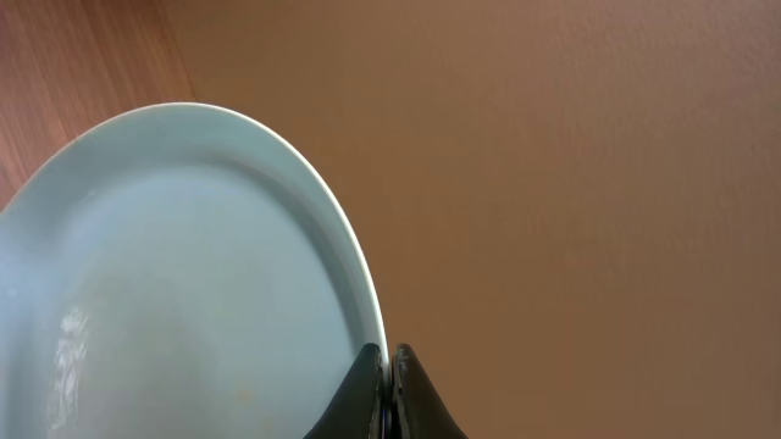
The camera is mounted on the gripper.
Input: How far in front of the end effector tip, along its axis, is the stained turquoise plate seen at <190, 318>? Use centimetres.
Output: 4.0 centimetres
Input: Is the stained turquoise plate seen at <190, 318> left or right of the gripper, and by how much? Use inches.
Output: Left 2.7 inches
